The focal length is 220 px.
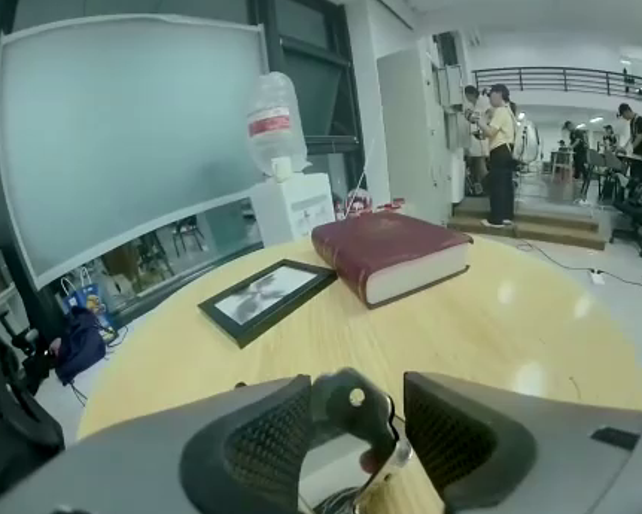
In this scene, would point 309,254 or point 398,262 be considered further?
point 309,254

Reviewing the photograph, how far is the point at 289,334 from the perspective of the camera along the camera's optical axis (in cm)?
22.4

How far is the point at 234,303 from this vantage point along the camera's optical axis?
0.935 ft

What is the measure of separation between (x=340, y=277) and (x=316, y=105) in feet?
6.907

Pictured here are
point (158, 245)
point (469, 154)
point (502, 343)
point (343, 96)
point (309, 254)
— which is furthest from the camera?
point (469, 154)

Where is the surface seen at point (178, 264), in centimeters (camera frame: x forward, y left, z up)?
(131.6, 89.6, -3.8)

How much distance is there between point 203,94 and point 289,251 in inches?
52.42

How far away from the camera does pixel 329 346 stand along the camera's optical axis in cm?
19.7

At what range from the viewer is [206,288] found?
36.0cm

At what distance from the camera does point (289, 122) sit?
0.920m

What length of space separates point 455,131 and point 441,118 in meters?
0.482

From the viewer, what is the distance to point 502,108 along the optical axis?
1529 millimetres

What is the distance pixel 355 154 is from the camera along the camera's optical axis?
214.3 cm

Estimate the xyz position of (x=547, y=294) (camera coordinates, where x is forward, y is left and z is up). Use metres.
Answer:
(0.171, -0.243, -0.038)

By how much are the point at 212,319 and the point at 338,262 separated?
173mm

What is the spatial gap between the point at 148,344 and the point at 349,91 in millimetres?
2387

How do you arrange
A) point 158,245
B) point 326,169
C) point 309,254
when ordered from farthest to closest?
point 326,169, point 158,245, point 309,254

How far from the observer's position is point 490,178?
190.6 centimetres

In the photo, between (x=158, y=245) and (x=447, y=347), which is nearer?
(x=447, y=347)

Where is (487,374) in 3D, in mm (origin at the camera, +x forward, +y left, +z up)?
(123, -119, -85)

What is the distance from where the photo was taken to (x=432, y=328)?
0.184 m

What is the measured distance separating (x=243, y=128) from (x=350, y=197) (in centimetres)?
102.7

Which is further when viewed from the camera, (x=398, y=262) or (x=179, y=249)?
(x=179, y=249)
